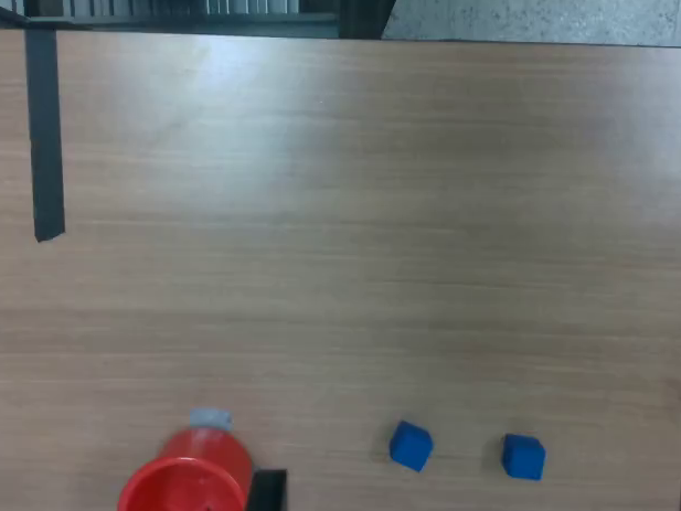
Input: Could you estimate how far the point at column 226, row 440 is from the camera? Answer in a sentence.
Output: The point at column 226, row 440 sits about 53.4cm away.
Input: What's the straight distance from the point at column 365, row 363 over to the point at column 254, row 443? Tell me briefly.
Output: About 11.2cm apart.
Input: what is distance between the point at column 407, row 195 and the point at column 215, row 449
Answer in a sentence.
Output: They're about 24.1cm apart.
